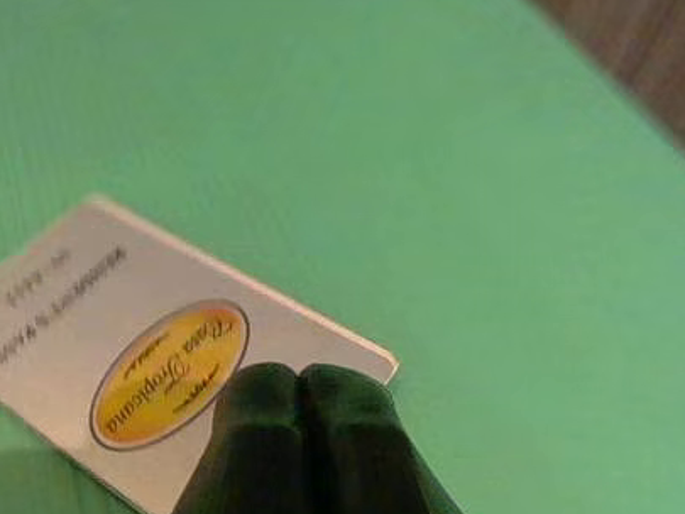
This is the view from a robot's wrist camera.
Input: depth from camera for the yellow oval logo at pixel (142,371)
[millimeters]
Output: About 130 mm
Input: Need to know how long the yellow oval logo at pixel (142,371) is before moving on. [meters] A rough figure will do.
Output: About 0.04 m
